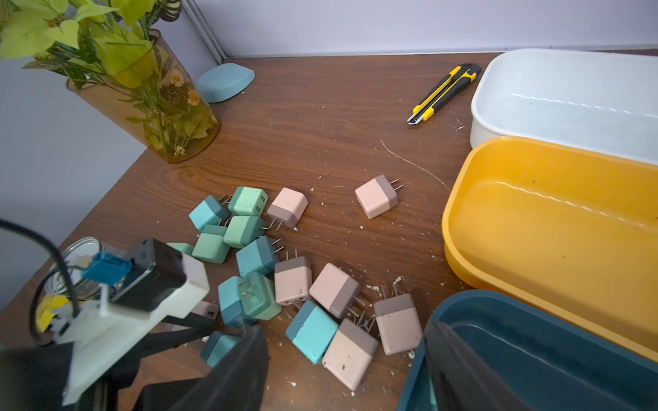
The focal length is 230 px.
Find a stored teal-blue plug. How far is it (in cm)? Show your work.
Pixel: (257, 257)
Opposite edges: (237, 260), (276, 253)
Size in pixels = √((276 - 237)² + (260 - 253)²) = 40 px
Actual size ≈ 5.6 cm
Depth = focal length · actual size / size in pixels = 230 · 5.6 / 40 = 32.2 cm
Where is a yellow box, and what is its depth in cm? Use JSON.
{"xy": [549, 223], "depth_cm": 27.3}
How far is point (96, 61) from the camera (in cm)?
35.2
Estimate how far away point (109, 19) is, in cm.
34.1
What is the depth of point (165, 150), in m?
0.495
